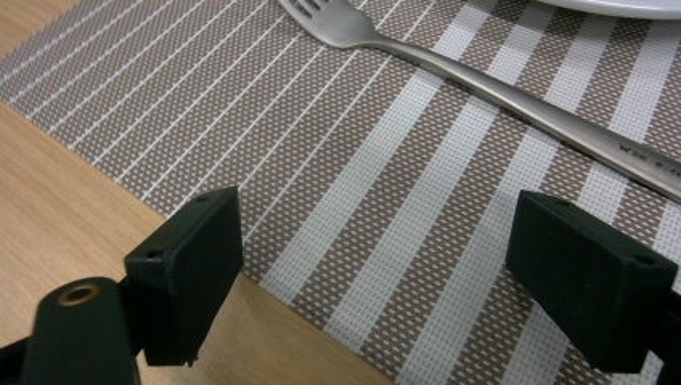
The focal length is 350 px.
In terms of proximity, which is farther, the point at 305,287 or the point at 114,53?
the point at 114,53

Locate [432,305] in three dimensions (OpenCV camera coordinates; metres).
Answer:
(0.026, 0.032, 0.097)

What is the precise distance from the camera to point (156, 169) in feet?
0.394

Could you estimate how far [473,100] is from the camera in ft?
0.414

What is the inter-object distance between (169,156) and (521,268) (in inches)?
4.54

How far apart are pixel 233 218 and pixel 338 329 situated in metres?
0.042

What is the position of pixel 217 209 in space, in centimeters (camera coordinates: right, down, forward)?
(-2.7, 0.4, 7.6)

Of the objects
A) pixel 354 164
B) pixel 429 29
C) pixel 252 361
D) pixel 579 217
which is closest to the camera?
pixel 579 217

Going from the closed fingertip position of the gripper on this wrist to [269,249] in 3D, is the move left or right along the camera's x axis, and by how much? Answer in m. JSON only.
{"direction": "left", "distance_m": 0.030}

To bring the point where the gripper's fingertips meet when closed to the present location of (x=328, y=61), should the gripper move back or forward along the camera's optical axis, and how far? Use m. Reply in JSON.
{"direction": "forward", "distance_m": 0.025}

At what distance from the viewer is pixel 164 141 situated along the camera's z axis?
125mm

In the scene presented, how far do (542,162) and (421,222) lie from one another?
4.6 cm

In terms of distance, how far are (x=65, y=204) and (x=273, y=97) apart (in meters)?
0.080

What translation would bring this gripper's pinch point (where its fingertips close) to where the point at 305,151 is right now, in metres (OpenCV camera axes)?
(-0.021, -0.021, 0.008)

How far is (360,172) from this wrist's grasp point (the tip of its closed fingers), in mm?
14

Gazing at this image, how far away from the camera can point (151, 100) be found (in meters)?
0.133

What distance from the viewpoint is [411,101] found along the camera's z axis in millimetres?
127

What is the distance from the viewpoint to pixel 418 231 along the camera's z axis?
0.107 m

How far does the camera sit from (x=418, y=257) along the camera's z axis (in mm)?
103

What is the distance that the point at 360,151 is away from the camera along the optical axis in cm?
12.0

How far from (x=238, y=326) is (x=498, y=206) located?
0.086 m

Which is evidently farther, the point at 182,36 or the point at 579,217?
the point at 182,36

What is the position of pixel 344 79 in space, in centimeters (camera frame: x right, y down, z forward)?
(0.2, -4.3, 13.3)

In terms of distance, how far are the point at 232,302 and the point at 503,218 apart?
0.085 meters

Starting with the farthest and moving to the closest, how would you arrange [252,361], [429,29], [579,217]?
1. [429,29]
2. [252,361]
3. [579,217]

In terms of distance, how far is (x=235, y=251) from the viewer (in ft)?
0.281
